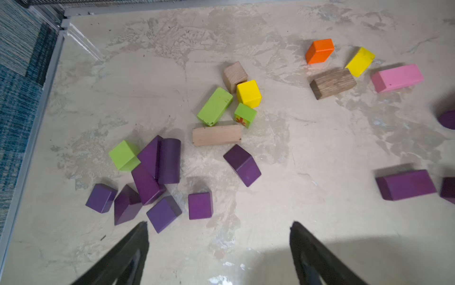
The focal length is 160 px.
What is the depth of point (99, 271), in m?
0.062
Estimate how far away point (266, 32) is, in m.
0.299
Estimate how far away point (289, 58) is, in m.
0.283
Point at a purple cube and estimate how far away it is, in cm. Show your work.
Position in the image: (199, 206)
Endpoints: (188, 206), (212, 204)
Size in pixels = √((212 - 188)² + (206 - 204)²) = 24 px
Actual size ≈ 3.1 cm
Depth = focal length · actual size / size in pixels = 160 · 3.1 / 24 = 20.7 cm
